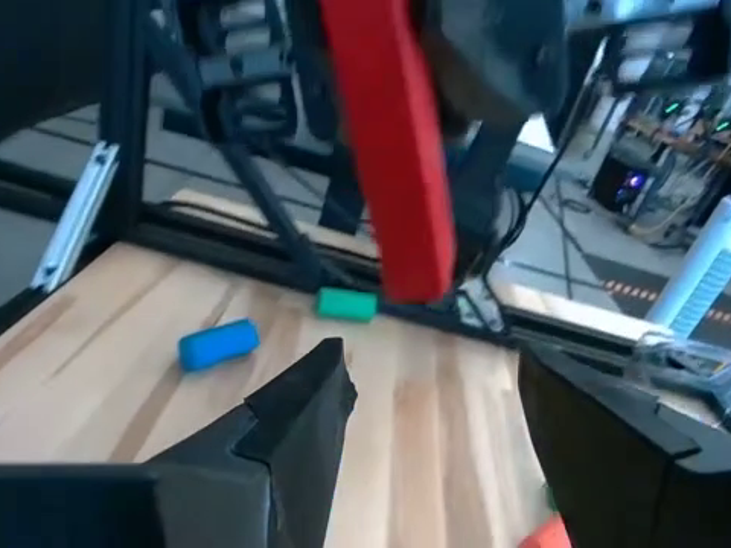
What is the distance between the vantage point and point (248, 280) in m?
0.554

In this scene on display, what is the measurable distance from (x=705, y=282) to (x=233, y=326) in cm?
192.0

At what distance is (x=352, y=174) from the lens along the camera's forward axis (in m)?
0.856

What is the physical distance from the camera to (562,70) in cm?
14.2

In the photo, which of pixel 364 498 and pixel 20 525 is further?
pixel 364 498

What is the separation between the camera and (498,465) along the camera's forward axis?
417mm

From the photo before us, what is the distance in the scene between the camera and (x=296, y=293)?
0.558 meters

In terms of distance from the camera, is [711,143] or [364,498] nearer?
[364,498]

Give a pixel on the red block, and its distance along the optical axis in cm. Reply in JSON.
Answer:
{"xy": [390, 152], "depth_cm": 10.2}

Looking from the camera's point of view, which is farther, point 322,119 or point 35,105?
point 35,105

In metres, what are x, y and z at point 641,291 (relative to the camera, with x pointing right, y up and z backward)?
(1.888, -0.120, -3.260)

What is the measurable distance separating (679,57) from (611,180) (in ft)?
16.677

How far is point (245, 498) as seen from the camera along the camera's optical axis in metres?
0.052

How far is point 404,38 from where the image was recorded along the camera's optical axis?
0.094 m

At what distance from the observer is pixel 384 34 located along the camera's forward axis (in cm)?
9.1

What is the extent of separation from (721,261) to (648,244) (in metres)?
2.835

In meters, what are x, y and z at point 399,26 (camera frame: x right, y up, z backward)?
(0.006, 0.046, -0.091)

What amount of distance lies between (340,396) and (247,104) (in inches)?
5.85
